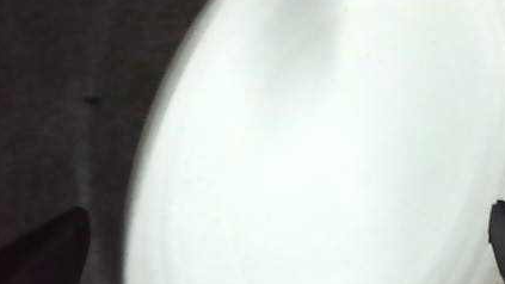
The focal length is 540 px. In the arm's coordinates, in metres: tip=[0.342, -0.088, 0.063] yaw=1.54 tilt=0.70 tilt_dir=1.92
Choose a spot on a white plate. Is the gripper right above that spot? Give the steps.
White plate: pixel (367, 88)
Where the gripper would land: (214, 182)
Offset right in the image ≈ 0.060 m
Offset up in the image ≈ 0.022 m
Image right, in the arm's axes = (cos(yaw), sin(yaw)) = (cos(1.54), sin(1.54)) = (0.031, 1.000)
Image up, in the arm's axes = (-sin(yaw), cos(yaw)) = (-1.000, 0.031)
Move = offset right · image right + offset up · image up = 0.060 · (0.031, 1.000) + 0.022 · (-1.000, 0.031) = (-0.020, 0.061) m
Target = tip + move = (0.342, -0.088) + (-0.020, 0.061) = (0.322, -0.027) m
Distance to move = √((-0.020)² + 0.061²) = 0.064 m
Lined up (within 0.02 m)? 0.064 ≥ 0.02, so no
